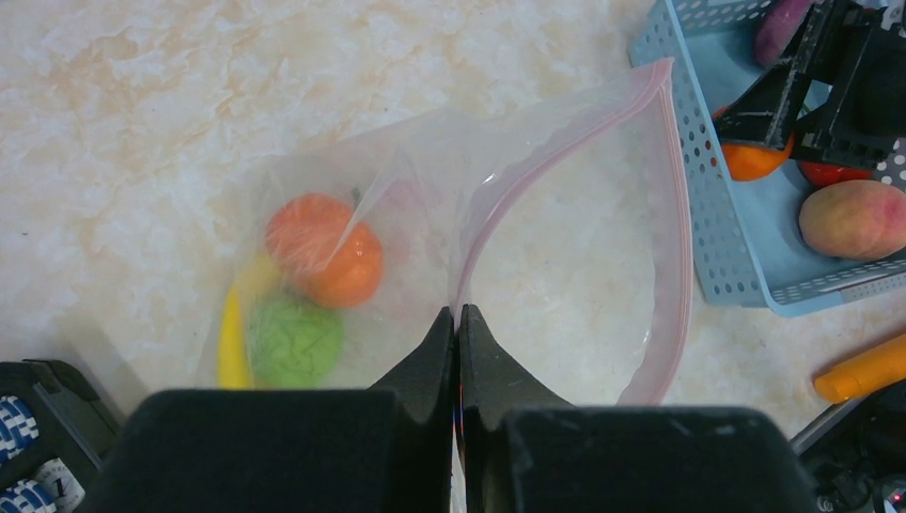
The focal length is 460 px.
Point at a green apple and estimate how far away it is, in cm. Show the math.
Pixel: (293, 337)
Edge pixels: (245, 337), (344, 337)
Span in the image = 344 − 245 = 99 px
Real span ≈ 7.6 cm
Distance from the camera = focal length × real span / span in the image = 460 × 7.6 / 99 = 35.3 cm
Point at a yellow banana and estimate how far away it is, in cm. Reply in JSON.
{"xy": [230, 332], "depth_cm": 36.0}
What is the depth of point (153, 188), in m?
0.384
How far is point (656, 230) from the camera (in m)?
0.437
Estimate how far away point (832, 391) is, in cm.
41.7
